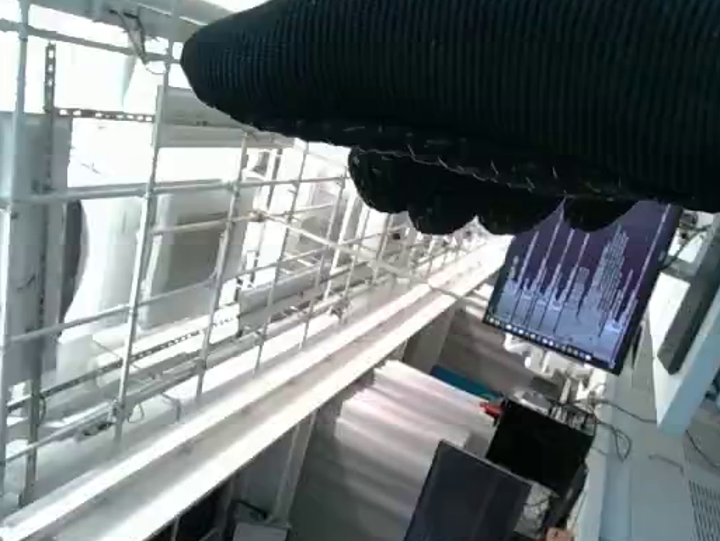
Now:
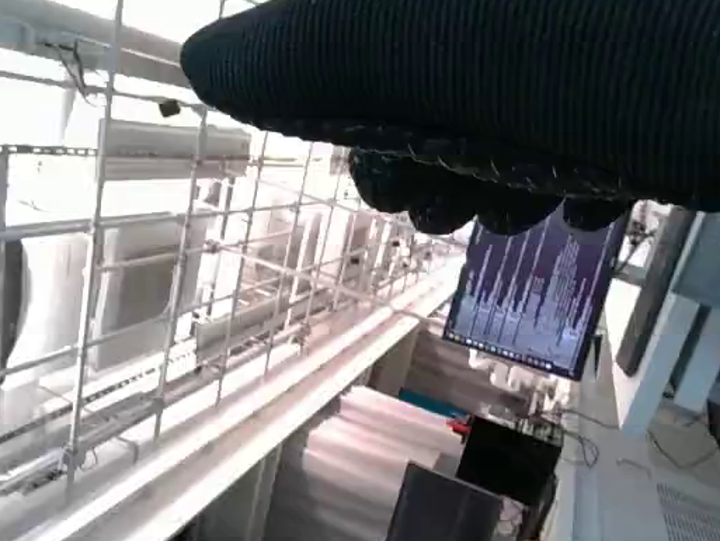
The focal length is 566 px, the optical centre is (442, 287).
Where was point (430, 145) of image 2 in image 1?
on the gripper
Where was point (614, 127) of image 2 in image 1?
on the gripper
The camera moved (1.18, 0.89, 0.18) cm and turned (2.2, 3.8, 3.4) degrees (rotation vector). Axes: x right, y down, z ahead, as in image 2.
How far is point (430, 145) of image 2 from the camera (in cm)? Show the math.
Same point in image 1: it moves with the camera, so can't triangulate
Estimated depth ≈ 7.2 cm
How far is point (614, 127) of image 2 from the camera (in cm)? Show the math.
Same point in image 1: it moves with the camera, so can't triangulate
Estimated depth ≈ 6.1 cm
